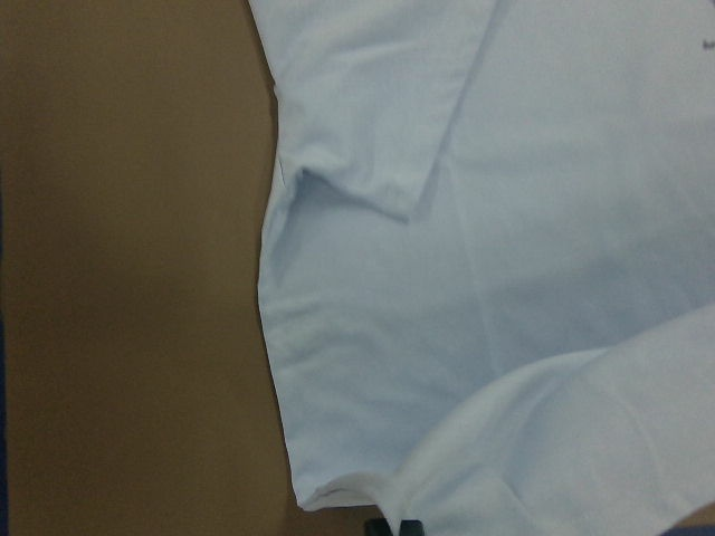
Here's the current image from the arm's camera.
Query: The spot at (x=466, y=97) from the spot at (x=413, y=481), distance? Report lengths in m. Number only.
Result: 0.255
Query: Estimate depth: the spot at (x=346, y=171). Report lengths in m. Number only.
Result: 0.337
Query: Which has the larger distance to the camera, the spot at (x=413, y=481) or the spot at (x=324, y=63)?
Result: spot at (x=324, y=63)
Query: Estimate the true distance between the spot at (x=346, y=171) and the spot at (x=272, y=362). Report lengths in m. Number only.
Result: 0.131
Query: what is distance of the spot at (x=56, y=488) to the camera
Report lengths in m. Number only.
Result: 0.315
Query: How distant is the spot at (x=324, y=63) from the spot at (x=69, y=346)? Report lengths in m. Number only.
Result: 0.240
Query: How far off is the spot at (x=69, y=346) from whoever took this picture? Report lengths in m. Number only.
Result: 0.320
